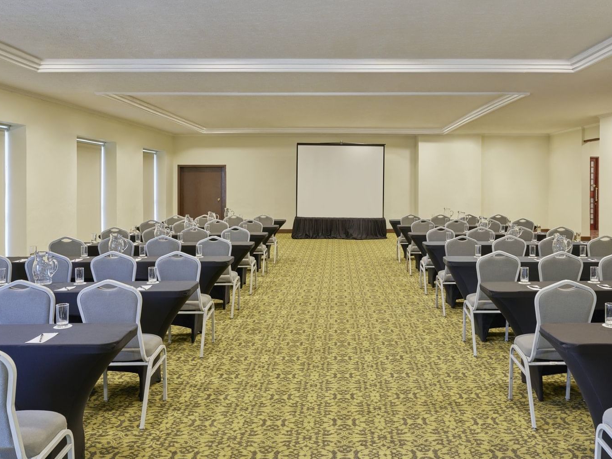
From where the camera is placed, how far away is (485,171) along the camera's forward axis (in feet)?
60.8

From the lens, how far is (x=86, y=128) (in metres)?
12.8

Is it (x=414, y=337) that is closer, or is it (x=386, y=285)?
(x=414, y=337)

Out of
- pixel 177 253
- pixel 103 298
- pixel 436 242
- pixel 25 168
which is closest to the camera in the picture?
pixel 103 298

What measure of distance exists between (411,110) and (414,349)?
26.5 ft

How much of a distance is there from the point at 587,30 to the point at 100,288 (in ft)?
19.3

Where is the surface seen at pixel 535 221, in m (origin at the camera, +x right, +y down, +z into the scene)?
(7.62, -0.27, 18.58)

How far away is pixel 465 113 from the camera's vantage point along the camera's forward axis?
13.2 m

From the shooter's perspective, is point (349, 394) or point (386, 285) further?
point (386, 285)

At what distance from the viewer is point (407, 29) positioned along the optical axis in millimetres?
6458

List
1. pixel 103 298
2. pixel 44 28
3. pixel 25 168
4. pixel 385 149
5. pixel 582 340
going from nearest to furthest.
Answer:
1. pixel 582 340
2. pixel 103 298
3. pixel 44 28
4. pixel 25 168
5. pixel 385 149

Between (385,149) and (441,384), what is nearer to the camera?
(441,384)

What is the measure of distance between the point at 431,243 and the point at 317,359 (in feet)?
9.72

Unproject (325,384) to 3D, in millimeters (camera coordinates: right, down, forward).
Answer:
(155, 1249, 4596)

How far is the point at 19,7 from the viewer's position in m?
5.92

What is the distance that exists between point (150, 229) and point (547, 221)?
14.0 m

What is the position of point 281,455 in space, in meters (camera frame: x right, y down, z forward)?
(-0.15, 1.33, 3.38)

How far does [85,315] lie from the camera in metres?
3.97

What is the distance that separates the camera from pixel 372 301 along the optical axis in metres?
7.89

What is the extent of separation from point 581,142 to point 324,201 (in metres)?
7.76

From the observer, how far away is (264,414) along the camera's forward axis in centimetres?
400

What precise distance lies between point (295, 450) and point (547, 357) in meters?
1.80

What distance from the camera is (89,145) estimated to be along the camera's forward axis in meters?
14.0
